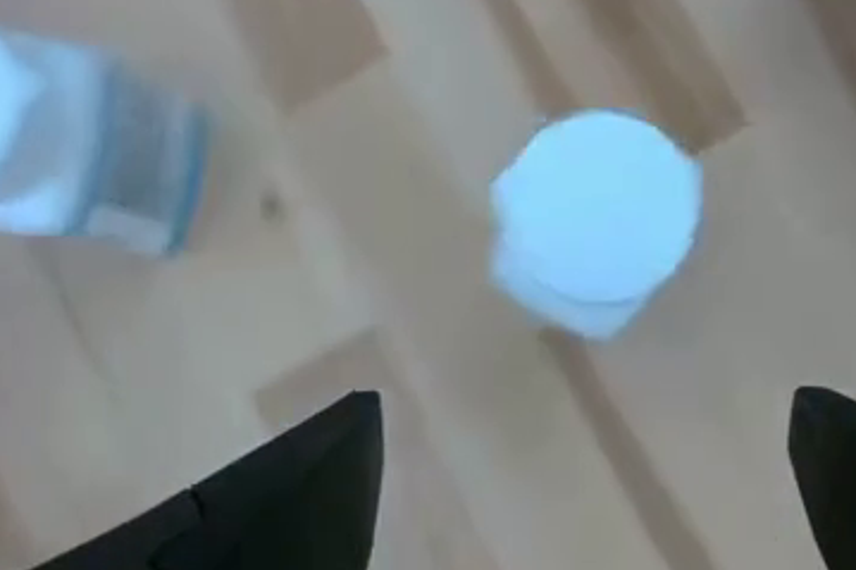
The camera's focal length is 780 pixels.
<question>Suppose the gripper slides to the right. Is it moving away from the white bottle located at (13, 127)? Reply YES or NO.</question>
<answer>YES</answer>
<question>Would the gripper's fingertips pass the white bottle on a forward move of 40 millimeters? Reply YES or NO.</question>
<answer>NO</answer>
